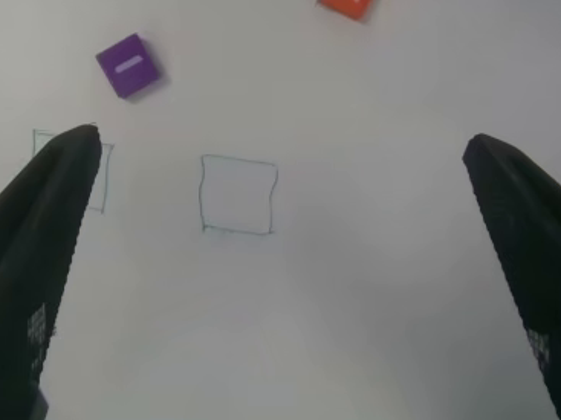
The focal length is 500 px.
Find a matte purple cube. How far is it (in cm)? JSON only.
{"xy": [127, 63], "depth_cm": 30.6}
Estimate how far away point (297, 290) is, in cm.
33.3
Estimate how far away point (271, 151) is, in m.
0.328
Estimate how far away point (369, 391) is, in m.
0.338
